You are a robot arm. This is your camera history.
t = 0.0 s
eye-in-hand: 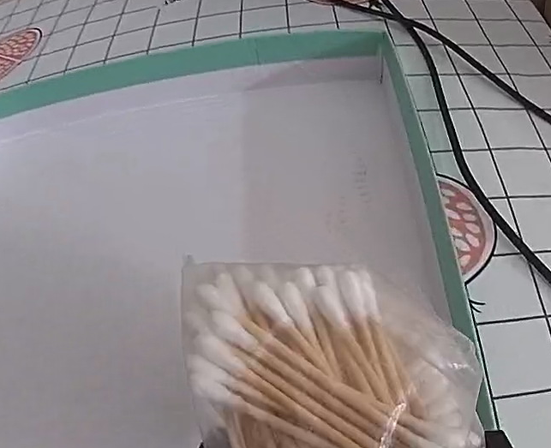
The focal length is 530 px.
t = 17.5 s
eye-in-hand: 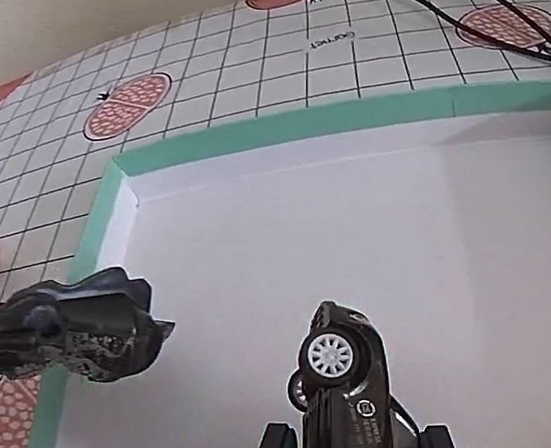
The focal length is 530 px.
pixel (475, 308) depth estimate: 0.176 meters
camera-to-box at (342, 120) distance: 0.233 meters
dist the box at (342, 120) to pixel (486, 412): 0.140 meters
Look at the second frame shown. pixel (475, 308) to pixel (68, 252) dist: 0.205 meters
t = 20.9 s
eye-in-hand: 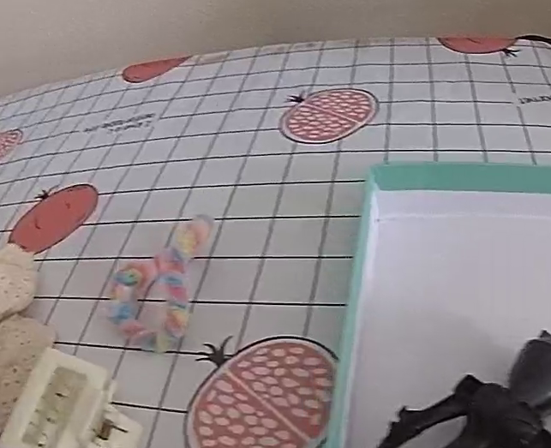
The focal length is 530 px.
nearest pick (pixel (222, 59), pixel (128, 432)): Pixel (128, 432)
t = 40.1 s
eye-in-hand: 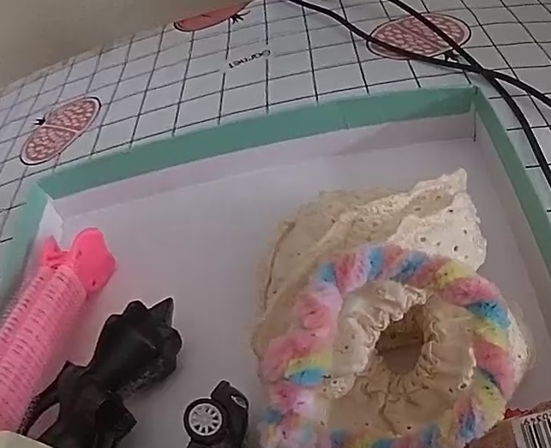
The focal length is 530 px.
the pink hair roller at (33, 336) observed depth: 0.186 meters
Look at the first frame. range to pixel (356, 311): 0.116 meters
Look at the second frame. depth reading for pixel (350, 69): 0.303 meters
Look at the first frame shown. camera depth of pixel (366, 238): 0.205 meters
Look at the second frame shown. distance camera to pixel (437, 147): 0.233 meters
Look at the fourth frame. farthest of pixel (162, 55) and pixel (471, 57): Pixel (162, 55)
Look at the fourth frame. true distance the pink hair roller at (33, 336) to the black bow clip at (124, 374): 0.043 meters
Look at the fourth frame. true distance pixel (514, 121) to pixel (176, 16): 0.353 meters
